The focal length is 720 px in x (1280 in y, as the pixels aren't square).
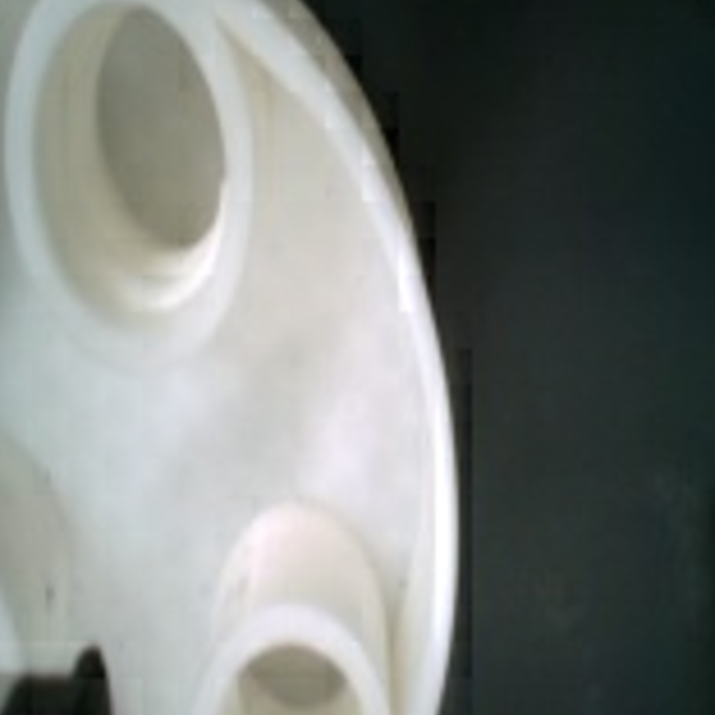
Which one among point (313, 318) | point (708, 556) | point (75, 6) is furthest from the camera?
point (708, 556)

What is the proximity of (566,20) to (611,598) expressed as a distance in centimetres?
6.6

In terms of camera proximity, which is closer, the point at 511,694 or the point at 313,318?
the point at 313,318

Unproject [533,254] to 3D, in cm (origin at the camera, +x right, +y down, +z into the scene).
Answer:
(3.3, -1.1, 13.3)

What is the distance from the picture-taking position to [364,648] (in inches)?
4.56

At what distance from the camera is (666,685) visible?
5.93 inches

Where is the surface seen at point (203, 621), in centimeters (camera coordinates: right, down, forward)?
(-2.8, 2.7, 13.5)

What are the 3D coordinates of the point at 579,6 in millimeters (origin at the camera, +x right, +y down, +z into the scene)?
(39, -34, 126)

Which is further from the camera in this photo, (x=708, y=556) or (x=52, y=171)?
(x=708, y=556)

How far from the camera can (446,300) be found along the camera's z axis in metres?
0.134

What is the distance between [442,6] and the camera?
0.409 feet

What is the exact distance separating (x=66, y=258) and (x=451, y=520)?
6.0 centimetres

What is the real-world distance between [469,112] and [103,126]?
0.208 feet

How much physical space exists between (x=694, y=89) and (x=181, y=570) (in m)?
0.105

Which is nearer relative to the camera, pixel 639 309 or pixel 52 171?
pixel 52 171

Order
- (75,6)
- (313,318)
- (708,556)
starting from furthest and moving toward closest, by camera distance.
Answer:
(708,556) > (313,318) > (75,6)

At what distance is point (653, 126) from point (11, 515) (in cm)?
11.7

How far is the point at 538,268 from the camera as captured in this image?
0.438 ft

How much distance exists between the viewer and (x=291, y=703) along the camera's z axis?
0.142 metres

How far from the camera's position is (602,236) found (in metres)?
0.133

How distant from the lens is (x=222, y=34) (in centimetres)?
9.8

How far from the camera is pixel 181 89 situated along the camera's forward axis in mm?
123
